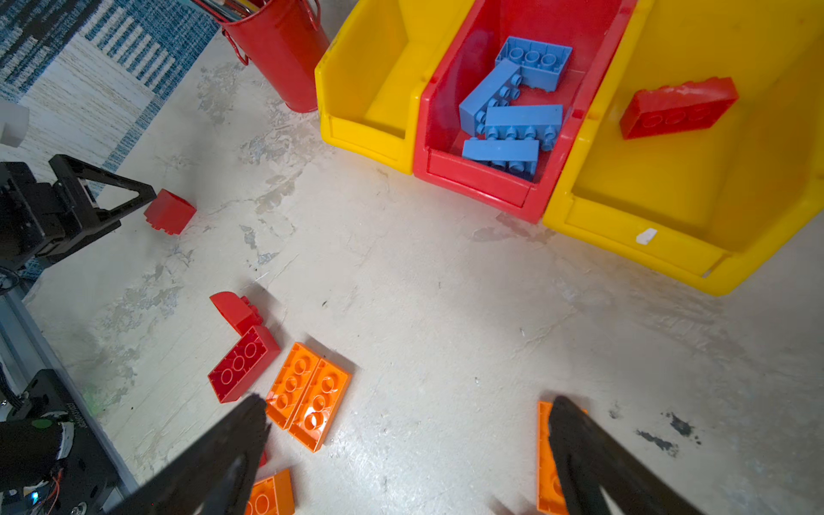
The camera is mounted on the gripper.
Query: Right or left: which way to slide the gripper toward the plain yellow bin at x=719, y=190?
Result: I'm going with right.
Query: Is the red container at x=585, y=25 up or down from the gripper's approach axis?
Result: You'd move up.
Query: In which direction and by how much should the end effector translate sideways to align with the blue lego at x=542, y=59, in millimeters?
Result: Best guess: 133 millimeters right.
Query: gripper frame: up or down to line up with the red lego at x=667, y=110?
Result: It's up.
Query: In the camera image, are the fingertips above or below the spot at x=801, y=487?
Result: The fingertips appear above the spot at x=801, y=487 in the camera image.
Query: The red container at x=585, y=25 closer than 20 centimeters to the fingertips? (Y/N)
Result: N
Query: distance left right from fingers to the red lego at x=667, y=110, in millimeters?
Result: For the red lego at x=667, y=110: 204 millimeters right.
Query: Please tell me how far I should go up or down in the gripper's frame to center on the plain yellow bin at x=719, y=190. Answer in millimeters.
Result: It's 28 millimeters up in the gripper's frame.
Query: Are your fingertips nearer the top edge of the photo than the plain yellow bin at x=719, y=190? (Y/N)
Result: N.
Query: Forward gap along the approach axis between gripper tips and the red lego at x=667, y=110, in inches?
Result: 7.2 inches forward.
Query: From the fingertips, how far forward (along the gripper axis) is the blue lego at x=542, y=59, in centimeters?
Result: Approximately 26.3 centimeters.
